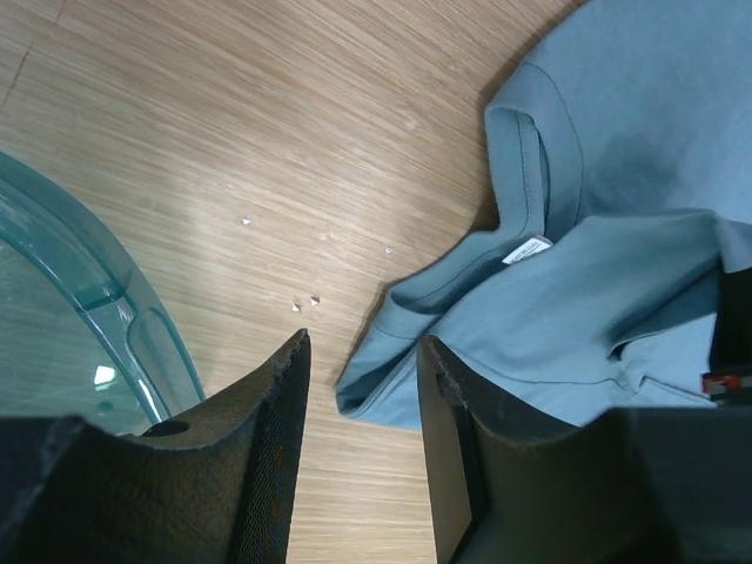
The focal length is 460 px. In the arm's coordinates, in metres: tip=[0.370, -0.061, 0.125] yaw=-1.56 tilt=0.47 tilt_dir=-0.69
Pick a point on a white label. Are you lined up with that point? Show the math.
White label: at (534, 246)
Spot straight below the gripper: (301, 217)
Error right in the image ≈ 0.134 m
Error up in the image ≈ -0.026 m
Image right, in the arm's axes = (cos(yaw), sin(yaw)) = (cos(-1.56), sin(-1.56)) = (0.011, -1.000)
Image up, in the arm's axes = (-sin(yaw), cos(yaw)) = (1.000, 0.011)
Move = error right * image right + error up * image up = 0.134 * (0.011, -1.000) + (-0.026) * (1.000, 0.011) = (-0.025, -0.134) m
Target = tip + move = (0.370, -0.061) + (-0.025, -0.134) = (0.345, -0.195) m
Length of the move = sqrt((-0.025)^2 + (-0.134)^2) = 0.136 m
Lined up (within 0.02 m)? 0.136 >= 0.02, so no
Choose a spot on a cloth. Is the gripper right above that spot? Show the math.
Cloth: at (619, 132)
Spot straight below the gripper: (301, 217)
Error right in the image ≈ 0.192 m
Error up in the image ≈ 0.034 m
Image right, in the arm's axes = (cos(yaw), sin(yaw)) = (cos(-1.56), sin(-1.56)) = (0.011, -1.000)
Image up, in the arm's axes = (-sin(yaw), cos(yaw)) = (1.000, 0.011)
Move = error right * image right + error up * image up = 0.192 * (0.011, -1.000) + 0.034 * (1.000, 0.011) = (0.036, -0.192) m
Target = tip + move = (0.370, -0.061) + (0.036, -0.192) = (0.406, -0.253) m
Length of the move = sqrt(0.036^2 + (-0.192)^2) = 0.195 m
Lined up (within 0.02 m)? 0.195 >= 0.02, so no
